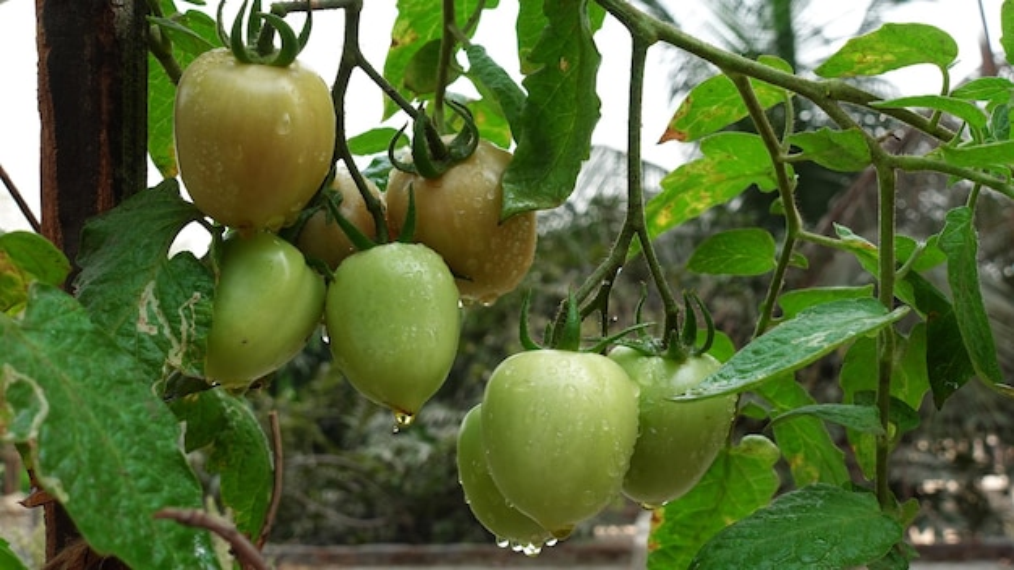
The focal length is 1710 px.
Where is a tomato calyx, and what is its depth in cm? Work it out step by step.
Position in the image: (434, 144)
Endpoints: (392, 164), (475, 125)
Span in the image = sqrt((475 - 392)^2 + (164 - 125)^2) = 92 px
Actual span: about 3.2 cm
Distance from the camera = focal length * actual span / span in the image = 1710 * 3.2 / 92 = 59.5 cm
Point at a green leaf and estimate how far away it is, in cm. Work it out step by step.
Position in the image: (796, 345)
Endpoints: (674, 399), (903, 306)
Span in the image = sqrt((903 - 674)^2 + (399 - 306)^2) = 247 px
Actual span: about 7.7 cm
Distance from the camera = focal length * actual span / span in the image = 1710 * 7.7 / 247 = 53.3 cm
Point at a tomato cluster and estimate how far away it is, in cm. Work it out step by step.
Position in the image: (337, 230)
Endpoints: (175, 104), (457, 340)
Span in the image = sqrt((457 - 175)^2 + (340 - 104)^2) = 368 px
Actual span: about 11.9 cm
Distance from the camera = focal length * actual span / span in the image = 1710 * 11.9 / 368 = 55.3 cm
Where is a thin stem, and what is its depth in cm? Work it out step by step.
Position in the image: (886, 334)
Endpoints: (883, 153), (883, 506)
Span in the image = 506 - 153 = 353 px
Actual span: about 12.9 cm
Distance from the camera = focal length * actual span / span in the image = 1710 * 12.9 / 353 = 62.5 cm
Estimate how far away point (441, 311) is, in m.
0.56
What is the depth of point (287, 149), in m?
0.54
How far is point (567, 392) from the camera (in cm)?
54.8
